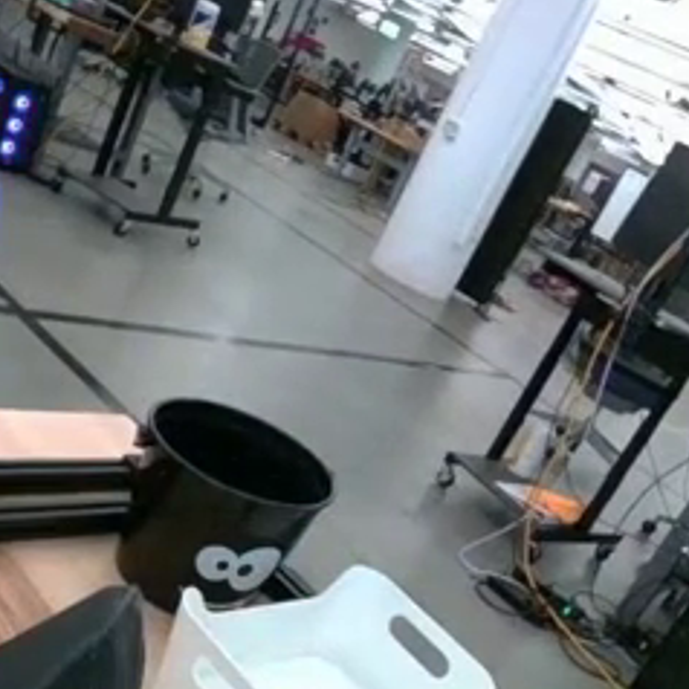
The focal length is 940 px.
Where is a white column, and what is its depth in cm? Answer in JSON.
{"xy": [508, 85], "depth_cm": 537.1}
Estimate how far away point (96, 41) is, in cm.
489.2
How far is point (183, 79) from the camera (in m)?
5.091
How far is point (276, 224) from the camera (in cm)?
647.6
